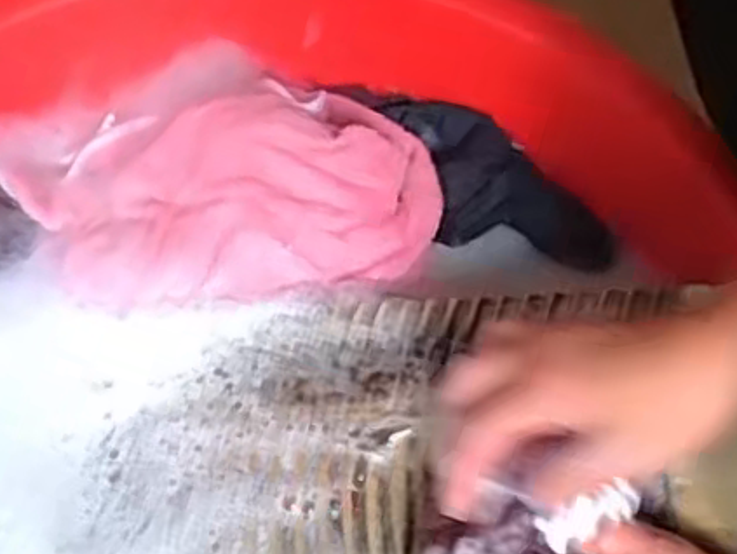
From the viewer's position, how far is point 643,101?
22.92 inches

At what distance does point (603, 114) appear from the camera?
0.599 meters

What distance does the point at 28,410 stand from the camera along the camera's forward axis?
545 mm

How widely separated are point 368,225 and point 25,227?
0.688ft

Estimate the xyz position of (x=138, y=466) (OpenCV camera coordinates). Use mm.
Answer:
(-128, 105, 544)

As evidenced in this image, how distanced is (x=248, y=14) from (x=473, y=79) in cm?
14.6

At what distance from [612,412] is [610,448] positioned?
18 mm

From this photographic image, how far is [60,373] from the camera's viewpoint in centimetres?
55.6

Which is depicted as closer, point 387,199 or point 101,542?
point 101,542

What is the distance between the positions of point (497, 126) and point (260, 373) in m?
0.220

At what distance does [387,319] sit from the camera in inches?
22.67

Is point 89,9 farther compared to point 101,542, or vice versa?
point 89,9

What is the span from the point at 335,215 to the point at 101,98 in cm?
19.0

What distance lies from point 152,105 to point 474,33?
8.14 inches

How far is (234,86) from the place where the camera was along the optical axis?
637 mm

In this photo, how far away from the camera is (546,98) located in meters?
0.613

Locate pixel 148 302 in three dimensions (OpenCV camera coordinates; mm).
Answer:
(-129, 15, 576)

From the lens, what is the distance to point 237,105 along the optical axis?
0.595 m

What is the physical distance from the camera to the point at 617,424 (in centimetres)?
52.0

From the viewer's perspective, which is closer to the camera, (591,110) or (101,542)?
(101,542)

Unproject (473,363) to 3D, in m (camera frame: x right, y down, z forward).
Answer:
(0.056, 0.047, 0.565)
